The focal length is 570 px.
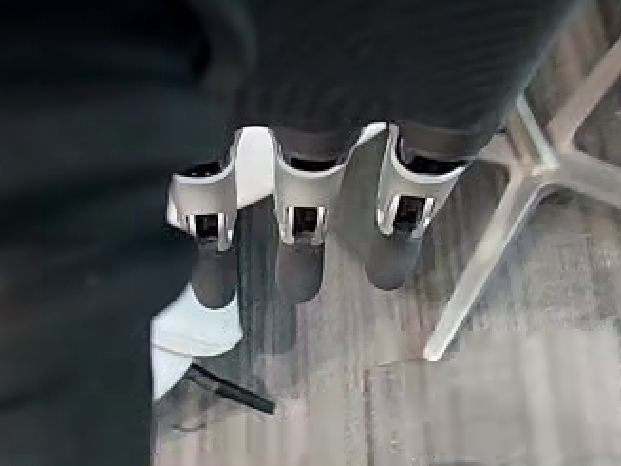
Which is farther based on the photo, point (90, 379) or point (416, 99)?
point (416, 99)

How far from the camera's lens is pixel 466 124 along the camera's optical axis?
0.090 metres

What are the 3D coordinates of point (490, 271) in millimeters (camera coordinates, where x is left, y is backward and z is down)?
(-195, -637, 43)

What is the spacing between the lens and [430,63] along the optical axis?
0.242ft

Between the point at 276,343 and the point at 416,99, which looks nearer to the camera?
the point at 416,99

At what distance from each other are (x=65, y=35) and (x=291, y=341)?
0.776 metres

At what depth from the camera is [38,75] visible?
0.148 feet

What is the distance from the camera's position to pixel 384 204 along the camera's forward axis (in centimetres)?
14.8

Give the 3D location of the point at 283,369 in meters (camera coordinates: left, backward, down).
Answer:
(0.037, -0.793, 0.194)

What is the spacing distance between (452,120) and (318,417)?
697 mm

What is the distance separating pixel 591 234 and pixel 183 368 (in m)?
0.492

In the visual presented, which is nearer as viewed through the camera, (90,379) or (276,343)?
(90,379)

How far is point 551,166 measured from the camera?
1.929 feet

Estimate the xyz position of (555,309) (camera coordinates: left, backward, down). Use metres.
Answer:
(-0.250, -0.600, 0.080)

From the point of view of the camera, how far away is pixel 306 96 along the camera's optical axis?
0.075m

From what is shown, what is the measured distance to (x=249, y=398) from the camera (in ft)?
2.559

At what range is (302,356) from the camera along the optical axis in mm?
783

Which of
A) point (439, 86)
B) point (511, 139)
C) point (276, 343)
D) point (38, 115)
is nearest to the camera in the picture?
point (38, 115)

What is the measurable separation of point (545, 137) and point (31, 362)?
60.1 centimetres

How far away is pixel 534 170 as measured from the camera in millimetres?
593

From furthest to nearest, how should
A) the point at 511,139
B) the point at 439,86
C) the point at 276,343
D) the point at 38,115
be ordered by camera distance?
the point at 276,343, the point at 511,139, the point at 439,86, the point at 38,115

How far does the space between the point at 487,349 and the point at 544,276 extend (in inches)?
3.74

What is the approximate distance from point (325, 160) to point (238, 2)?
82 millimetres
